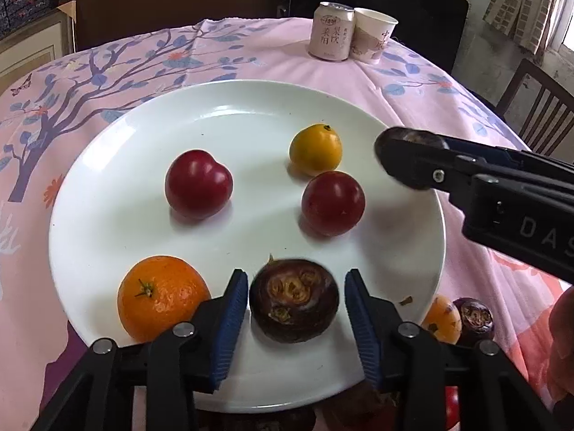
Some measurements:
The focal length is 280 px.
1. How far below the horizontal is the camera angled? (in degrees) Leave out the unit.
53
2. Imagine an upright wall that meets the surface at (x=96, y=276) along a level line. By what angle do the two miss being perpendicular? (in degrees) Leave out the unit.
40
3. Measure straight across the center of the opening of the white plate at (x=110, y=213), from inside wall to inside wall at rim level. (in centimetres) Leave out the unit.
24.2
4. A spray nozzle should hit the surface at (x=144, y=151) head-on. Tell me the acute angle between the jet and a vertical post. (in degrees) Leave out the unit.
27
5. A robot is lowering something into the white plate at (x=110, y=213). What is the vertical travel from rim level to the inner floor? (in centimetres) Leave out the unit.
3.0
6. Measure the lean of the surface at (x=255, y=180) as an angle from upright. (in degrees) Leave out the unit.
89
